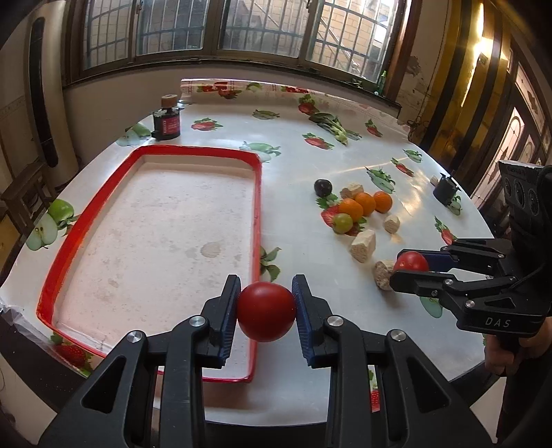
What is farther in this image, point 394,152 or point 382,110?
point 382,110

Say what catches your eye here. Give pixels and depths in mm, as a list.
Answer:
- fruit-print tablecloth (310, 148): 439 mm
- red-rimmed tray (257, 213): 230 mm
- red tomato (266, 310): 97 mm
- green-red grape-like fruit (342, 222): 256 mm
- dark plum (322, 187): 304 mm

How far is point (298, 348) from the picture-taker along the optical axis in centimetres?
16.1

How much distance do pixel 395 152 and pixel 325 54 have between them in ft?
3.794

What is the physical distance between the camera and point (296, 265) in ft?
0.735

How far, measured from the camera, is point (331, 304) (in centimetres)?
19.6

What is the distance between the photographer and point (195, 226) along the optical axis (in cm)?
23.4

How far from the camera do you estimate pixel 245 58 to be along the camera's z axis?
3.656 feet

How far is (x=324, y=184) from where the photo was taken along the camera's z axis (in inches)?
11.98

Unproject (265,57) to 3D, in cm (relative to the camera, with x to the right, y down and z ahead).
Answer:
(0.5, -114.9, 111.2)

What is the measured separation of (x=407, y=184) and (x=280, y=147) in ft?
1.050

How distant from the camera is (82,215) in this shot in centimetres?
17.7

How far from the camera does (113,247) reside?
0.192 m

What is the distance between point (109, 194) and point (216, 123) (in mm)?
327

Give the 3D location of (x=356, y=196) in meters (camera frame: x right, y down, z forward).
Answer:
(0.139, -0.045, 0.302)

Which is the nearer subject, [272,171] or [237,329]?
[237,329]

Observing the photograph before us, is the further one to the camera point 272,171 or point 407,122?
point 407,122

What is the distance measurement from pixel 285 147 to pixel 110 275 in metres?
0.383
